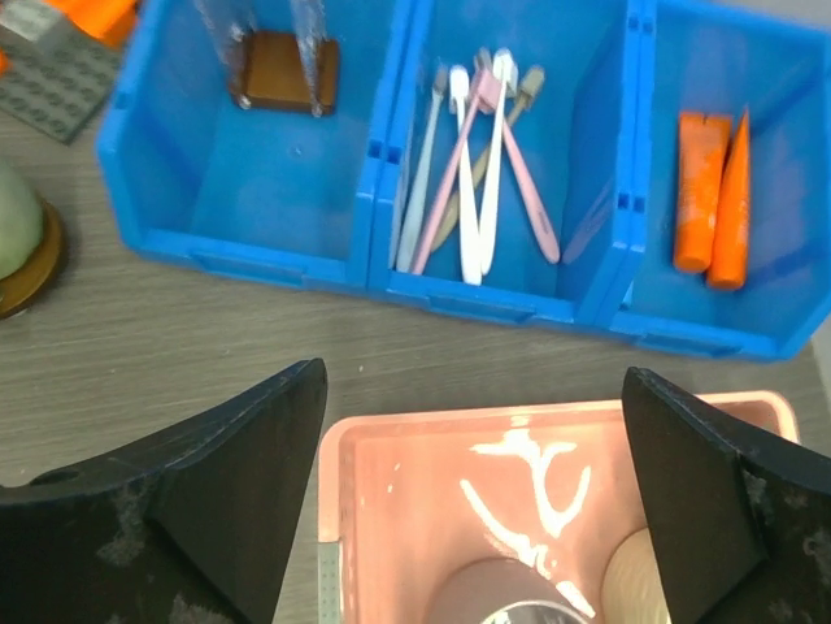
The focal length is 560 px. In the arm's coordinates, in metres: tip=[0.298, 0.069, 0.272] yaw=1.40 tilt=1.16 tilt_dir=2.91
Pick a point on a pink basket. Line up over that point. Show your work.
Pink basket: at (549, 419)
Spot straight below the gripper: (432, 432)
Error right in the picture ≈ 0.075 m
Error up in the picture ≈ 0.009 m
Picture right, in the arm's axes = (cos(yaw), sin(yaw)) = (cos(1.40), sin(1.40)) = (0.170, 0.985)
Picture up, in the arm's axes = (-sin(yaw), cos(yaw)) = (-0.985, 0.170)
Move = error right × picture right + error up × picture up = 0.075 × (0.170, 0.985) + 0.009 × (-0.985, 0.170) = (0.004, 0.075) m
Target = tip + move = (0.298, 0.069) + (0.004, 0.075) = (0.302, 0.144) m
Length of the move = √(0.004² + 0.075²) = 0.075 m
Lined up already (within 0.02 m)? 0.075 ≥ 0.02, so no
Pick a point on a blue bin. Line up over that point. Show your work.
Blue bin: at (251, 255)
Spot straight below the gripper: (432, 432)
Error right in the picture ≈ -0.118 m
Error up in the picture ≈ 0.108 m
Picture right, in the arm's axes = (cos(yaw), sin(yaw)) = (cos(1.40), sin(1.40)) = (0.170, 0.985)
Picture up, in the arm's axes = (-sin(yaw), cos(yaw)) = (-0.985, 0.170)
Move = error right × picture right + error up × picture up = -0.118 × (0.170, 0.985) + 0.108 × (-0.985, 0.170) = (-0.126, -0.098) m
Target = tip + move = (0.298, 0.069) + (-0.126, -0.098) = (0.172, -0.029) m
Length of the move = √((-0.126)² + (-0.098)²) = 0.160 m
Lined up already (within 0.02 m)? 0.160 ≥ 0.02, so no
